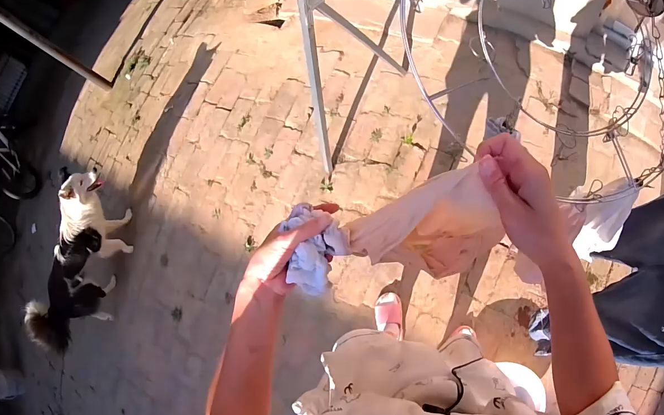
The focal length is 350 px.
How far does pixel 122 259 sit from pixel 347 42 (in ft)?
5.548

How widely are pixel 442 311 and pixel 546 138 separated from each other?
887mm

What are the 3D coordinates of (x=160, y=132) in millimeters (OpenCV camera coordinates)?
(-1047, -478, 1875)

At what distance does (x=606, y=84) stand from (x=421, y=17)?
0.985 m

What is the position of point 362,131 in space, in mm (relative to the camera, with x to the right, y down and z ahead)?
(130, -340, 1500)

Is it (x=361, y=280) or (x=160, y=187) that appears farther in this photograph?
(x=160, y=187)

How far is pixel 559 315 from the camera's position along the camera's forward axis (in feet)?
0.807

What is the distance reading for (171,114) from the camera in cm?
187.6

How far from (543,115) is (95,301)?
8.367ft

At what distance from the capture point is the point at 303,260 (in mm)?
367

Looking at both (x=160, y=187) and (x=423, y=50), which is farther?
(x=160, y=187)

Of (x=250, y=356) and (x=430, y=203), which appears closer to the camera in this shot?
(x=430, y=203)

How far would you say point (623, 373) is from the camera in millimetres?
890

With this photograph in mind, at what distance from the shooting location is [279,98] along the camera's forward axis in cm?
166.6

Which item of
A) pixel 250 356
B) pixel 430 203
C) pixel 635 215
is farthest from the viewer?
pixel 635 215

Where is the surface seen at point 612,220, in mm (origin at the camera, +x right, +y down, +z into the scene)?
(411, 7, 382)

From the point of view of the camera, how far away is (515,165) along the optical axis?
244mm

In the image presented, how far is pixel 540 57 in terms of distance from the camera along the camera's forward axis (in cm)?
133.5

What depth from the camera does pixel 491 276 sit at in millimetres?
1209

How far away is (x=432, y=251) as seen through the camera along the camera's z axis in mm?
418

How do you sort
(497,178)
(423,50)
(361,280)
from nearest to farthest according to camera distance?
(497,178) → (361,280) → (423,50)

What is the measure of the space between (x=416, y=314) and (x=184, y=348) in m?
1.098

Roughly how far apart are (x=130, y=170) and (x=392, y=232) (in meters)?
2.032
